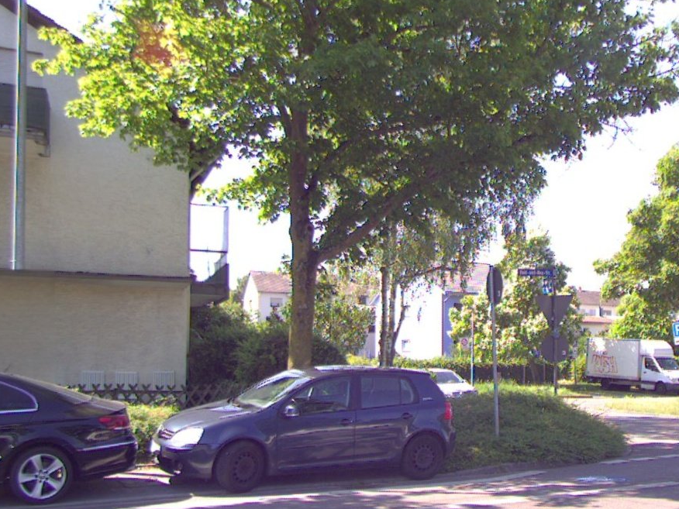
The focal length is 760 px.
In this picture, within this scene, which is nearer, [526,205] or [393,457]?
[393,457]

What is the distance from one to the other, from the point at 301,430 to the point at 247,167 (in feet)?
26.3

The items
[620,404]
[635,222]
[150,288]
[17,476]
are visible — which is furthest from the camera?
[635,222]

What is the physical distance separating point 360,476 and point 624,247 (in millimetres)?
21827

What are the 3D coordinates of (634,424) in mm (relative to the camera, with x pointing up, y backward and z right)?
(-3911, -17541, 7119)

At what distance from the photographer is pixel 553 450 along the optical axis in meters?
11.7

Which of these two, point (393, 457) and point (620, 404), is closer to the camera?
point (393, 457)

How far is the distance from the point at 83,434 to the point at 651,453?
873 cm

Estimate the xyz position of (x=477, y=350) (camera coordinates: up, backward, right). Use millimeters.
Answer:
(-5391, -44116, 8198)

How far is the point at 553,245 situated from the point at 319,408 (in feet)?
126

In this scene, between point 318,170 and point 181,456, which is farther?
point 318,170

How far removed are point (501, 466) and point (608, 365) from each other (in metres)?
37.5

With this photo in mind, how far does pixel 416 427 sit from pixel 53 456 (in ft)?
15.0

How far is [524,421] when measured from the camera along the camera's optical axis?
12.5 m

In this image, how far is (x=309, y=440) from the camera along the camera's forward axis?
31.4 feet

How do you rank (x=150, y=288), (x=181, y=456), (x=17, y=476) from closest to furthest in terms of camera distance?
1. (x=17, y=476)
2. (x=181, y=456)
3. (x=150, y=288)

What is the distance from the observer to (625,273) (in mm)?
26813

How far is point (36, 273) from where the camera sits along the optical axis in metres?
17.4

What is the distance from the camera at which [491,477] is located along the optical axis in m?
9.71

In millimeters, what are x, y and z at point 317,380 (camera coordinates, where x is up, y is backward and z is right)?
(-1798, -11319, -316)

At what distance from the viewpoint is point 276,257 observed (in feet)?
48.1

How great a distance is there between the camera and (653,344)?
43166 millimetres

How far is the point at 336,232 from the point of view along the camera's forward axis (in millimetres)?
13420
